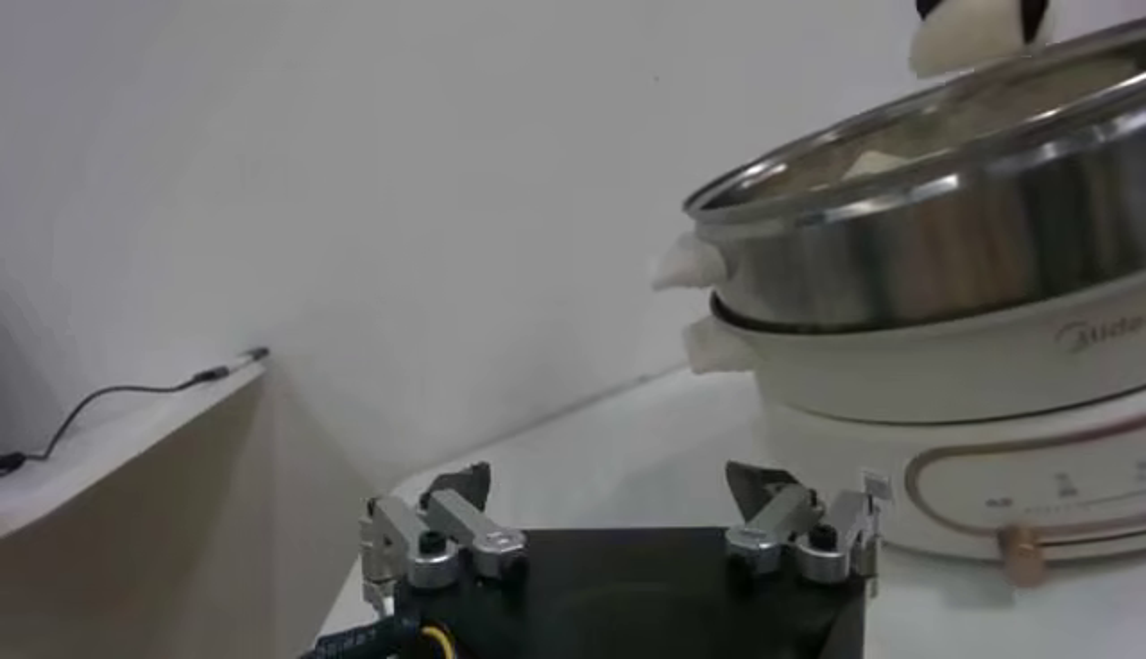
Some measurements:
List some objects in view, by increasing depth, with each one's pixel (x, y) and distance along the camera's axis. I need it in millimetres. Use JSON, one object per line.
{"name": "white electric cooker", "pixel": [935, 299], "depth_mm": 257}
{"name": "white shelf", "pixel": [38, 489], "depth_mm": 446}
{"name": "black cable", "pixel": [9, 462], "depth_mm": 613}

